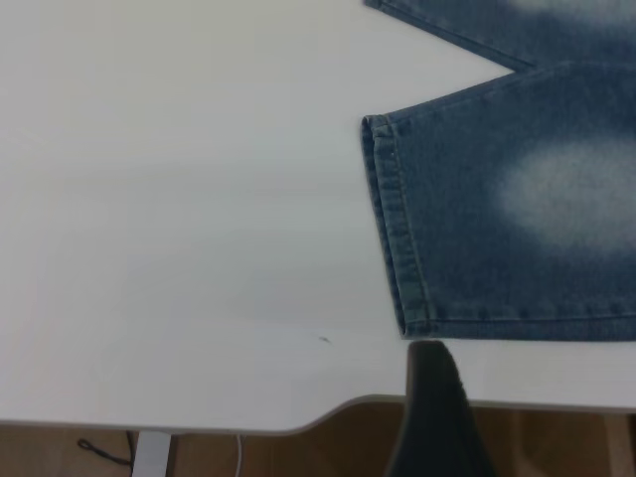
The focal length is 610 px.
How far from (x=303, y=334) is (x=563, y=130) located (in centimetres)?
26.2

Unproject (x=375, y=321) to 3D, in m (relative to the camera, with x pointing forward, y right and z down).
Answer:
(0.431, 0.036, 0.054)

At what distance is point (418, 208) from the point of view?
0.467m

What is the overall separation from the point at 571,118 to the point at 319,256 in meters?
0.231

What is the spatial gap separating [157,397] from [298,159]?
0.694ft

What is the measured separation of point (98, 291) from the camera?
1.447 ft

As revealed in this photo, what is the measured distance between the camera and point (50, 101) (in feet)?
1.735

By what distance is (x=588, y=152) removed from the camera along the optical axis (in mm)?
479

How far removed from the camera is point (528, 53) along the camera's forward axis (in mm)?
522

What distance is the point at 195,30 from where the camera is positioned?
21.76 inches

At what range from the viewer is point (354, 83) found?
520 millimetres

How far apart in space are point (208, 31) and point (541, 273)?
35.4 cm

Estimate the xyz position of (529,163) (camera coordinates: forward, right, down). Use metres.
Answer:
(0.478, 0.160, -0.064)

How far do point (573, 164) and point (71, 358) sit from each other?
0.395 metres

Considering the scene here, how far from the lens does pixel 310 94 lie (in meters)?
0.519

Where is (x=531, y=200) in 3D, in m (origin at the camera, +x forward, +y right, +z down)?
(0.467, 0.157, -0.034)

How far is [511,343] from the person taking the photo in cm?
42.5

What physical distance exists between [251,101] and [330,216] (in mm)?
130
